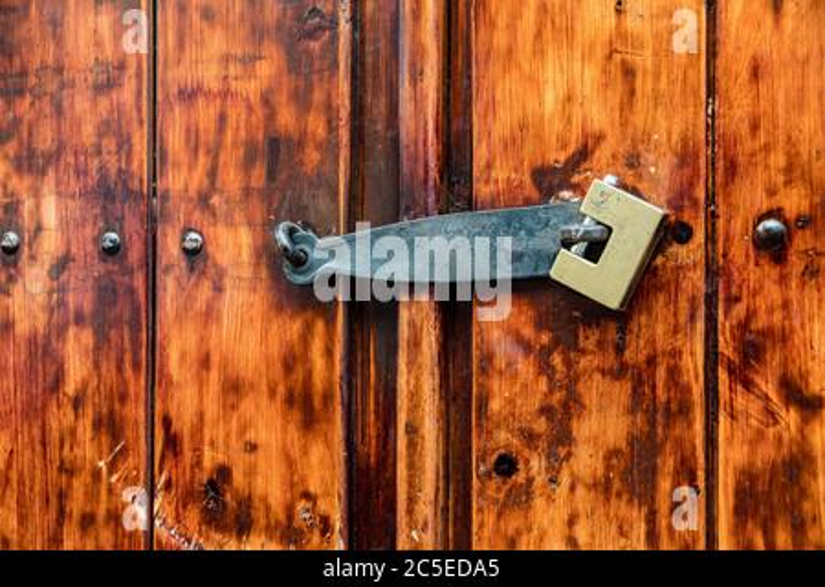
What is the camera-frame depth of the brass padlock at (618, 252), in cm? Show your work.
Edge pixels: (633, 194), (582, 295)
Physical span across the line of sight ≈ 6.8 cm
Apparent span = √((633 - 582)² + (295 - 194)²) = 113 px
Focal length ≈ 2220 px
Depth = focal length × physical span / apparent span = 2220 × 6.8 / 113 = 133.6 cm
